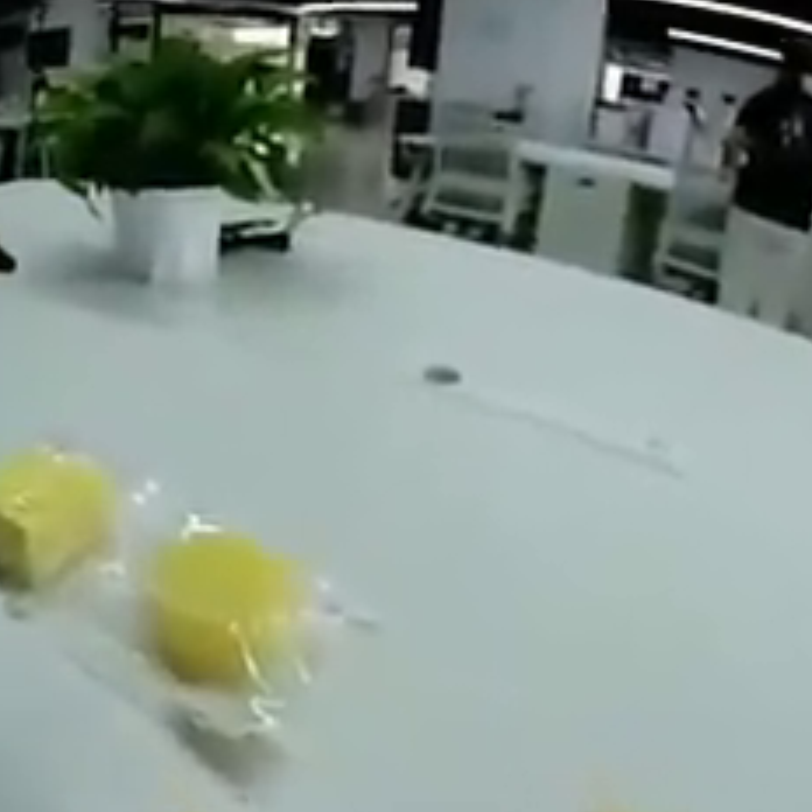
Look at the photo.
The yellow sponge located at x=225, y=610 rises 4.1 cm from the table.
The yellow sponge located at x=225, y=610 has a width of 7.6 cm.
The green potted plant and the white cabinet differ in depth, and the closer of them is the green potted plant.
